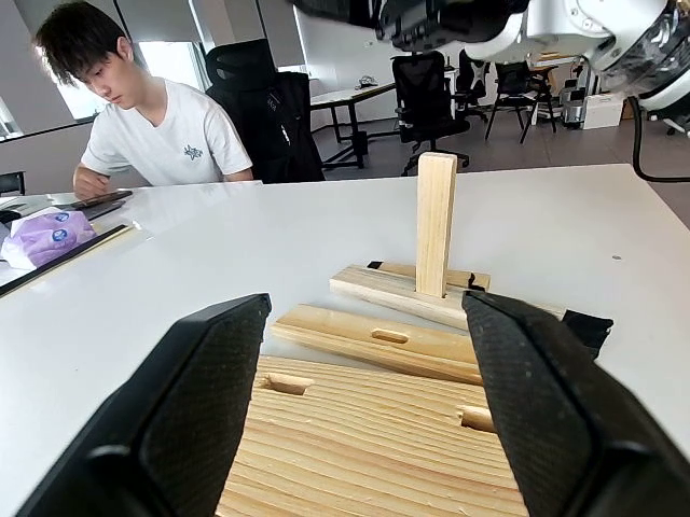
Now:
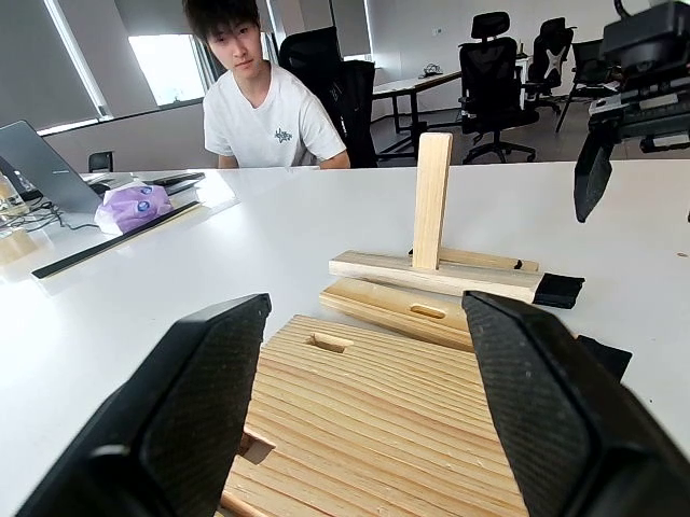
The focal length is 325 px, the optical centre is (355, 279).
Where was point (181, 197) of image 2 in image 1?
[105, 221]
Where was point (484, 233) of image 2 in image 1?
hidden
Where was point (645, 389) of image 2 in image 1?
hidden
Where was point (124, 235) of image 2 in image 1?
[38, 269]
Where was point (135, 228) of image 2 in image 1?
[51, 261]
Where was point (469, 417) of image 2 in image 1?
[445, 456]
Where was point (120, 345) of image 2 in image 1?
[36, 408]
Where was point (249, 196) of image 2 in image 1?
[184, 216]
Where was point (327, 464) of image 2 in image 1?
out of view
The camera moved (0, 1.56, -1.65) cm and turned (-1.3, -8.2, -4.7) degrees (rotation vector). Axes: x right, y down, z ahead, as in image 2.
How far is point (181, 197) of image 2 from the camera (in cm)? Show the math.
In image 1: (105, 221)
Lens distortion: small
With the camera's turn undone = (105, 221) rotated by (1.3, 8.2, 4.7) degrees = (176, 202)
Shift in x = 176 - 181 = -5 px, too small to triangulate
Estimated depth ~ 83.0 cm
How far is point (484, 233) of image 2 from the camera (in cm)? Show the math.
In image 1: hidden, so can't triangulate
Estimated depth ~ 40.5 cm
